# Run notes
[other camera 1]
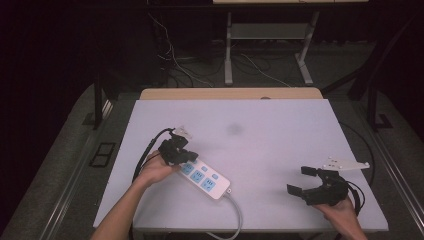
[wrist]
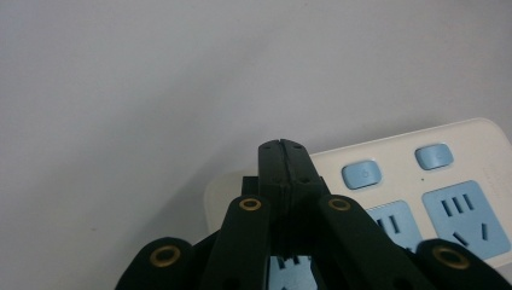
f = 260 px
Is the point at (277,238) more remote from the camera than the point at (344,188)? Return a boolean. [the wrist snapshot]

False

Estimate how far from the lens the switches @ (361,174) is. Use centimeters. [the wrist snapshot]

12.7

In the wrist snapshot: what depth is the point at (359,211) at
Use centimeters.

6.6

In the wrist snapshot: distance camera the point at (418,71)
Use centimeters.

18.9

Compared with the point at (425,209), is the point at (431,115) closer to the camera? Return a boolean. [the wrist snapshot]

False

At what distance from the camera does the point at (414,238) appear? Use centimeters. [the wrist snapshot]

11.8

